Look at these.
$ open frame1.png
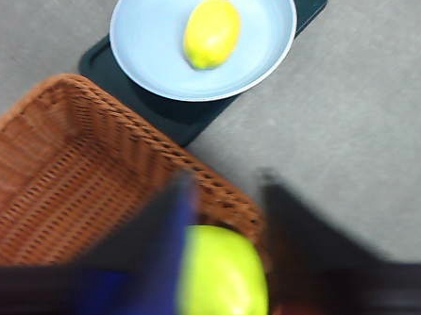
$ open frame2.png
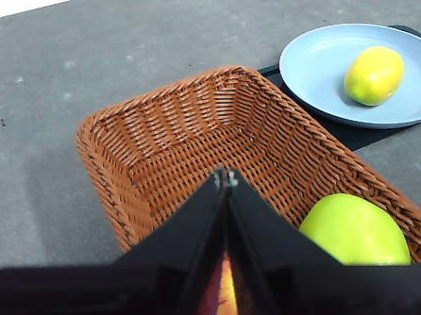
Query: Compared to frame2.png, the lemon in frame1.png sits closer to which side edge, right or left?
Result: Left.
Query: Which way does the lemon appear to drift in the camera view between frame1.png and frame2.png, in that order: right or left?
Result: Right.
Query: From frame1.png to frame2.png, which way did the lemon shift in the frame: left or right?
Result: Right.
